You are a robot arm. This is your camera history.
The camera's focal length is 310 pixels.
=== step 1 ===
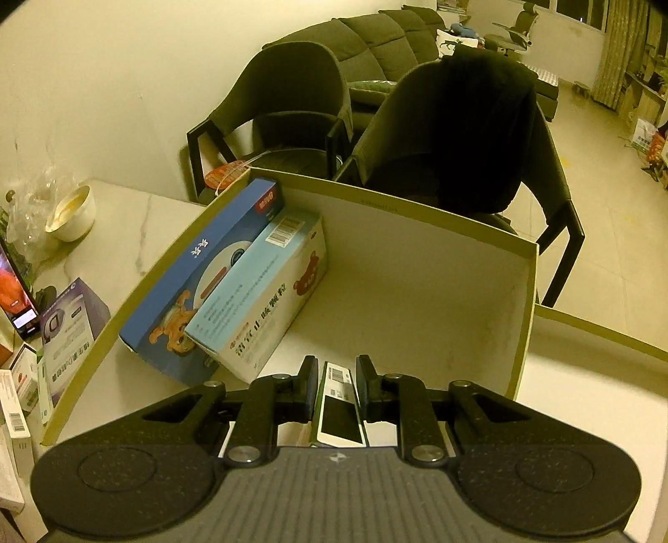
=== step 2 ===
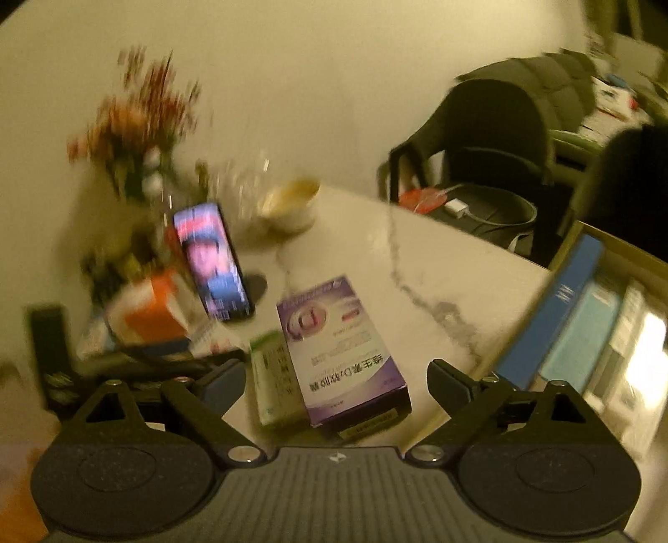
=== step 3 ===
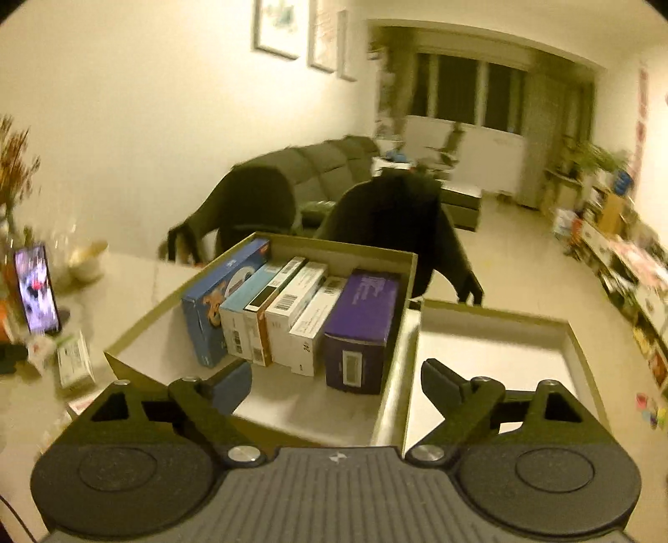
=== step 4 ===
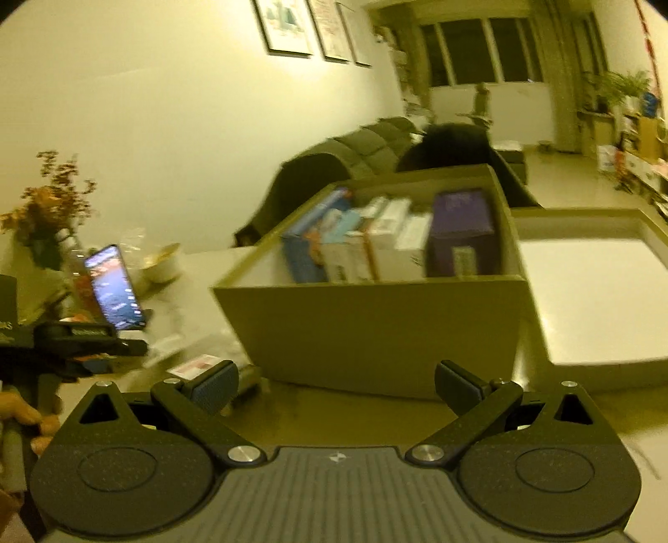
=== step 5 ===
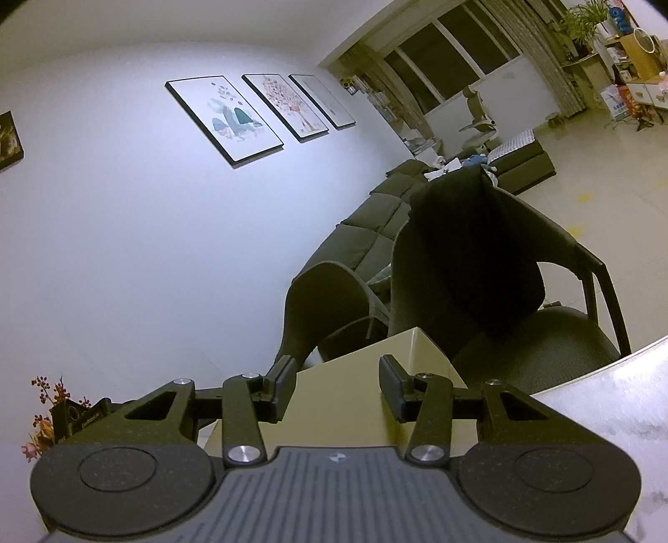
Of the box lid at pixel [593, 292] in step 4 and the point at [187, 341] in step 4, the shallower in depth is the box lid at pixel [593, 292] in step 4.
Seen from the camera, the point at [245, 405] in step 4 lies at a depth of 28.8 cm.
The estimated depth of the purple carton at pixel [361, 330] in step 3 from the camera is 31.4 cm.
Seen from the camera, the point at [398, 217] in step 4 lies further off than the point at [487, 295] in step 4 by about 20.9 cm.
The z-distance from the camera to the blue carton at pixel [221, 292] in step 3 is 36.0 cm.
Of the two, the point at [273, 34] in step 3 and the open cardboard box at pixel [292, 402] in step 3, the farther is the point at [273, 34] in step 3.
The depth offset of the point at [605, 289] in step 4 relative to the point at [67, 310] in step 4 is -26.0 cm.
